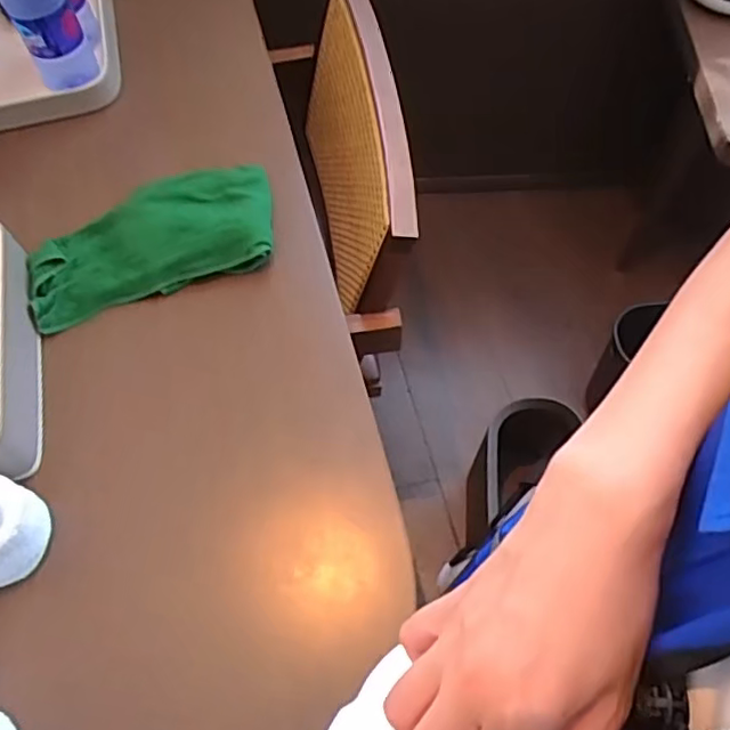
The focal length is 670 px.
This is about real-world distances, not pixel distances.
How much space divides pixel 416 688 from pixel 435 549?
3.676ft

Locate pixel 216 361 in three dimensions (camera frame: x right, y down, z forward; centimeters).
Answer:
(-14.6, -0.4, 66.2)

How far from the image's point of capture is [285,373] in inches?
25.92

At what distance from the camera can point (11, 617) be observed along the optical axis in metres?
0.56

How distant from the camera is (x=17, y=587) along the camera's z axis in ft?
1.88

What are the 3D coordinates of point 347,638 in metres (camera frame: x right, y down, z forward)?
(-0.015, 0.228, 0.563)

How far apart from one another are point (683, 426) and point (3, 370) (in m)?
0.58

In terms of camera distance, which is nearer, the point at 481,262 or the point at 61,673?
the point at 61,673

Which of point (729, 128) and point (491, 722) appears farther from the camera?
point (729, 128)

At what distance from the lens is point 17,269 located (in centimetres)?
67.9

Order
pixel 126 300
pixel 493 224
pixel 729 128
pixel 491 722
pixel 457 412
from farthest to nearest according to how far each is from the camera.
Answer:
pixel 493 224, pixel 457 412, pixel 729 128, pixel 126 300, pixel 491 722

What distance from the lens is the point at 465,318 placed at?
5.064 ft

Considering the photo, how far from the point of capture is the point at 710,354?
27.7 centimetres

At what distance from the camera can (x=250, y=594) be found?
582mm

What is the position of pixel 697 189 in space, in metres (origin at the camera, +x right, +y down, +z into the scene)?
(0.840, -0.442, 1.703)

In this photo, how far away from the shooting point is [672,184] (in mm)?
1733

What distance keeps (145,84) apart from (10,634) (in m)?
0.67

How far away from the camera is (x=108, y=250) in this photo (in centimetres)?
71.4

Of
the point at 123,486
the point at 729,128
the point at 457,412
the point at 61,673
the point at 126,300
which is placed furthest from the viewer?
the point at 457,412

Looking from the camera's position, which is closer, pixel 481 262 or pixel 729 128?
pixel 729 128

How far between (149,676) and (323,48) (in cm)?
90.0

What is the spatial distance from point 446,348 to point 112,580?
1034 millimetres

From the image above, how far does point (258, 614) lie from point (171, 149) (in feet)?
1.95
